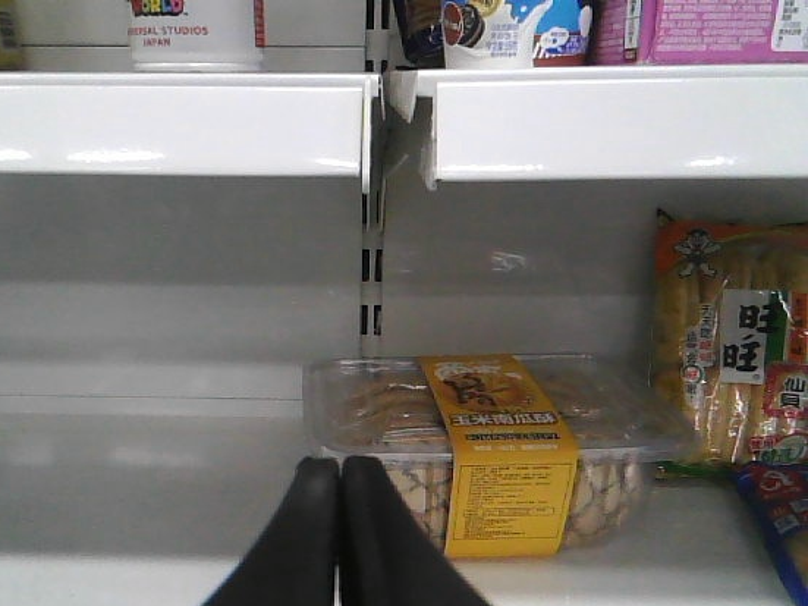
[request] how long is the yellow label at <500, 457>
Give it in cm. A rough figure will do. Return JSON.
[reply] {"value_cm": 15}
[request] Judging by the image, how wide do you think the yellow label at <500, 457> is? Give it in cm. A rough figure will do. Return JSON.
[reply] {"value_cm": 7}
